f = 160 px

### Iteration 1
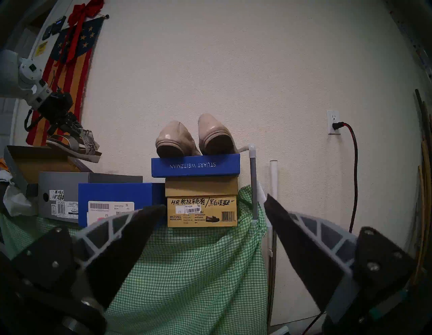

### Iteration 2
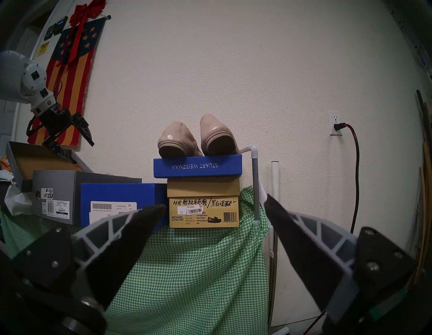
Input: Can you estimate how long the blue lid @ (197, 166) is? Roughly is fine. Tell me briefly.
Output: Around 167 millimeters, longest side.
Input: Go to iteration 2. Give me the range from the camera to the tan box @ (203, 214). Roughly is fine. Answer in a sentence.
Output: I'd say 323 millimeters.
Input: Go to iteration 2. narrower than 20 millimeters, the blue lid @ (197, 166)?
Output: No.
